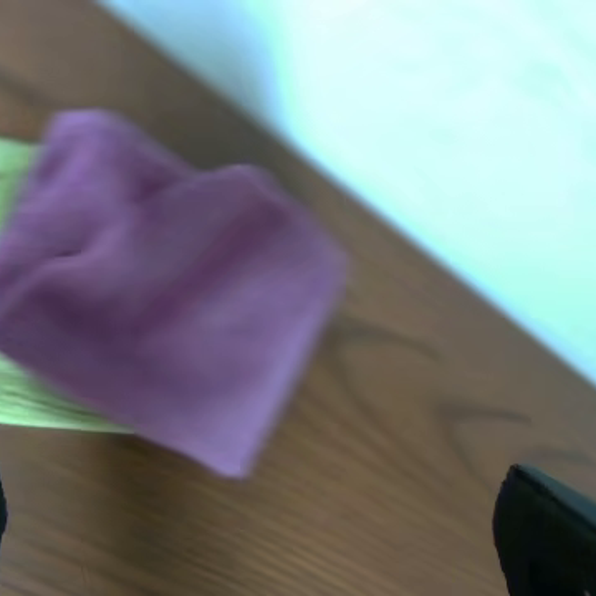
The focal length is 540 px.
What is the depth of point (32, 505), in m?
0.24
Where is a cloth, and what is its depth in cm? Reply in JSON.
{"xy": [153, 288], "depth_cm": 21.2}
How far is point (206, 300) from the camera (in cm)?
22.6
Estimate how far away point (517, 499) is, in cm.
8.7
